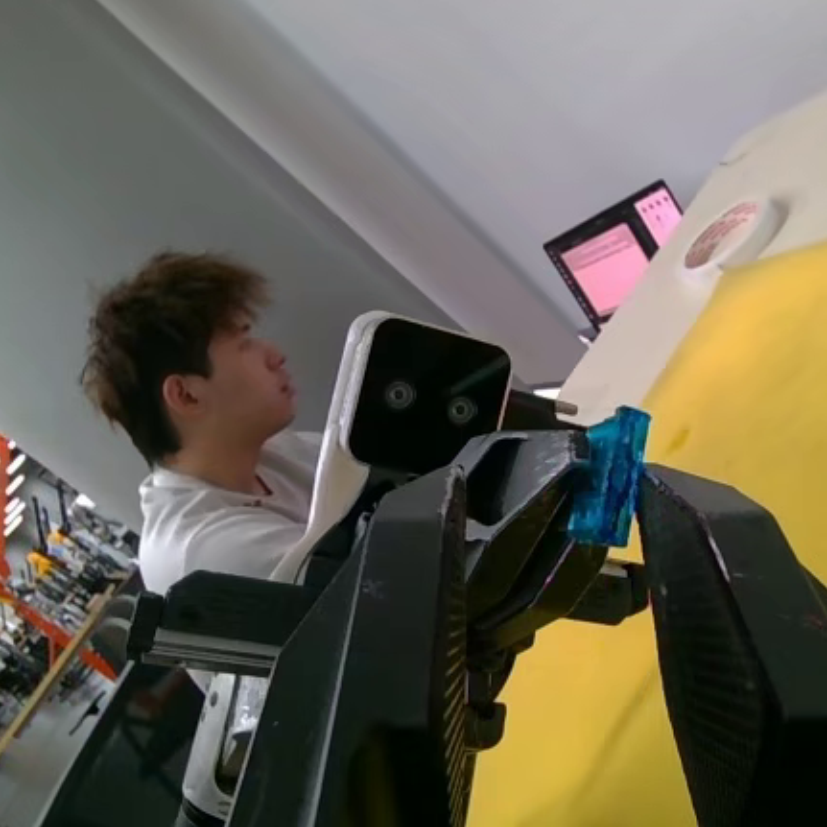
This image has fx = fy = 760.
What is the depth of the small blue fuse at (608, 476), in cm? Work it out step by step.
Actual span: about 2.0 cm
Edge pixels: (598, 546), (618, 408)
Span in pixels = sqrt((618 - 598)^2 + (546 - 408)^2) = 139 px
Depth = focal length * actual span / span in pixels = 760 * 2.0 / 139 = 10.9 cm
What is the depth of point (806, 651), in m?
0.063
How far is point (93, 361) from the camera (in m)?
0.878
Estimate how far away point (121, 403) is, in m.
0.878
